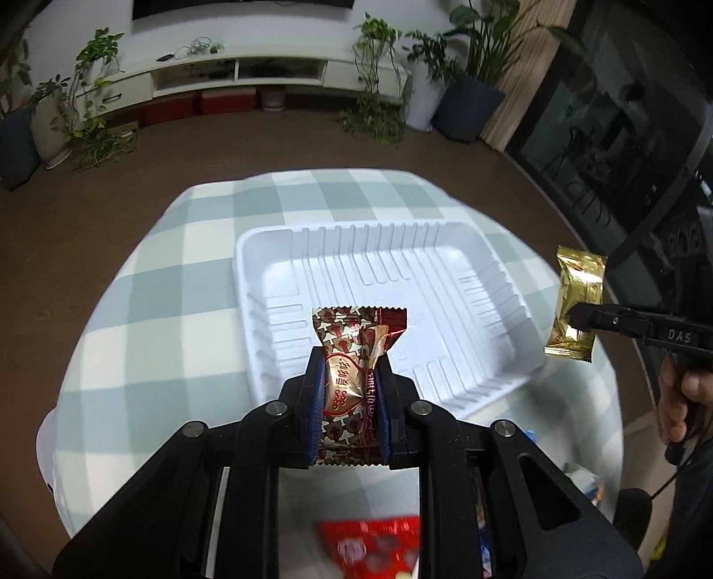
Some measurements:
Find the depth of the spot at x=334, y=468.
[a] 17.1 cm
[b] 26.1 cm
a

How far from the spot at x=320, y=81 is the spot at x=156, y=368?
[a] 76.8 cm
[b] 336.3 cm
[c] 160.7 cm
c

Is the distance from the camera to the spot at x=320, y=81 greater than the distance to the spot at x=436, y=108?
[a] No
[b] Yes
a

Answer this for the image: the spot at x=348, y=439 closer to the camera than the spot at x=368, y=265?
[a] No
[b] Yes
b

